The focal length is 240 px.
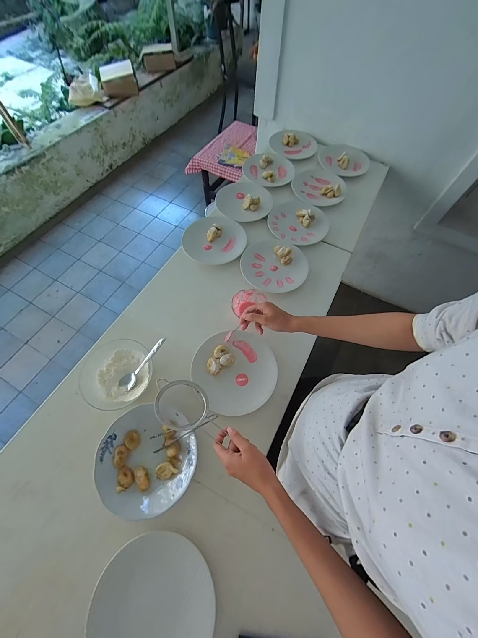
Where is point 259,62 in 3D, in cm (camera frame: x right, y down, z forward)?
(7.9, -100.1, 94.3)

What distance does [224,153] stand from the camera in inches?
60.88

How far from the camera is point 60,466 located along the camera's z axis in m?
0.501

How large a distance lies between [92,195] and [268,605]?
99.14 inches

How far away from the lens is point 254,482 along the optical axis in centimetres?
36.2

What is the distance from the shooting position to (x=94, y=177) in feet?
6.624

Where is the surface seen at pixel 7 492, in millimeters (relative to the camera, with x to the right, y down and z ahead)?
(-453, 339, 472)

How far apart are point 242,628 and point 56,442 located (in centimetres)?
48.3

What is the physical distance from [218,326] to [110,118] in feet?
7.343

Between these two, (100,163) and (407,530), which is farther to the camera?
(100,163)

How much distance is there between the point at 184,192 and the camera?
2060 mm

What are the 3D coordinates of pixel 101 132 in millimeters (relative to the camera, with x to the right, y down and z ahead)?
(-1086, -1467, 1902)

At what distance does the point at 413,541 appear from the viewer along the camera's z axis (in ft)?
0.572

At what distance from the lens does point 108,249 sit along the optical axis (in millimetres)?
1728

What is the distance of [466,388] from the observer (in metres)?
0.212

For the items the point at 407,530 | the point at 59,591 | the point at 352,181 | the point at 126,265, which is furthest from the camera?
the point at 126,265

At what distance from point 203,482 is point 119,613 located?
210 millimetres

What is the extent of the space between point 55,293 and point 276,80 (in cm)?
164.9

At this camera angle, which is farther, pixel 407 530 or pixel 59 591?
pixel 59 591

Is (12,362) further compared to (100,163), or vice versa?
(100,163)

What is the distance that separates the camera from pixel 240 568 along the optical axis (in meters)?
0.424

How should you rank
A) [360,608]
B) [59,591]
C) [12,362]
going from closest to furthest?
[360,608]
[59,591]
[12,362]

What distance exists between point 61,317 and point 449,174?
2.050 meters
